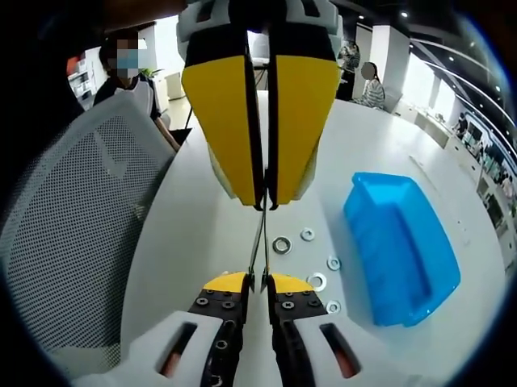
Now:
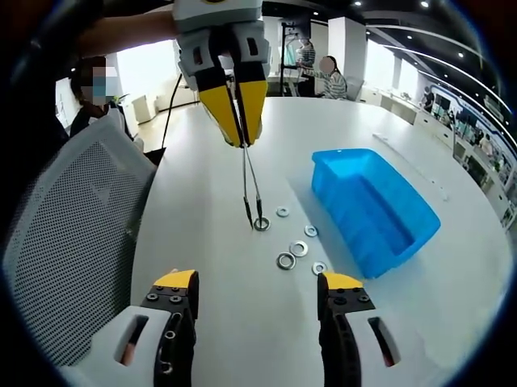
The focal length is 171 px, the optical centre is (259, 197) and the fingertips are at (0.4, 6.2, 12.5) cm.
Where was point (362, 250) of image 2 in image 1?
[382, 295]
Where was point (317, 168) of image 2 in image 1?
[354, 190]
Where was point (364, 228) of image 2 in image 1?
[389, 270]
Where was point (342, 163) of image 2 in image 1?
[382, 189]
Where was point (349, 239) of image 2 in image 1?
[371, 280]
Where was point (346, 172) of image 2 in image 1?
[383, 199]
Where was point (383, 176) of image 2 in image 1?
[418, 210]
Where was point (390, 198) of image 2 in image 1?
[419, 237]
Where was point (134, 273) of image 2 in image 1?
[134, 268]
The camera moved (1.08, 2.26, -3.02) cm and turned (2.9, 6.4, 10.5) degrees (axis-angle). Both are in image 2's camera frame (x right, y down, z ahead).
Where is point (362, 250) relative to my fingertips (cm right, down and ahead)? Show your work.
Same point in image 1: (382, 295)
Lens distortion: too large to triangulate
Depth ~ 14.0 cm
Right of the camera ~ 10.0 cm
Down from the camera ~ 5.2 cm
From the fingertips = (right, down, depth) - fingertips = (10.0, 5.2, 14.0) - (0.4, 6.2, 12.5) = (9.6, -1.0, 1.5) cm
Between the fingers? no
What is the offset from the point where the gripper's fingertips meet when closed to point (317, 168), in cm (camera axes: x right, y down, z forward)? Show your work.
Same point in image 1: (354, 190)
Lens distortion: large, but it mostly cancels out here
Corrected for the turn = (354, 190) rotated by (-2.9, -6.4, -10.5) degrees = (328, 184)
Shift in y = 184 - 168 = 16 px
Pixels from centre = 184 - 197 = -13 px
Depth = (focal length * move down - pixels from centre * move ahead) / shift = (171 * 2.26 - (-13) * (-3.02)) / 16 = (386.46 - 39.26) / 16 = 347.2 / 16 = 21.7 cm
Right of the camera ~ 7.6 cm
Down from the camera ~ -3.9 cm
From the fingertips = (right, down, depth) - fingertips = (7.6, -3.9, 21.7) - (0.4, 6.2, 12.5) = (7.2, -10.1, 9.2) cm
Between the fingers? no
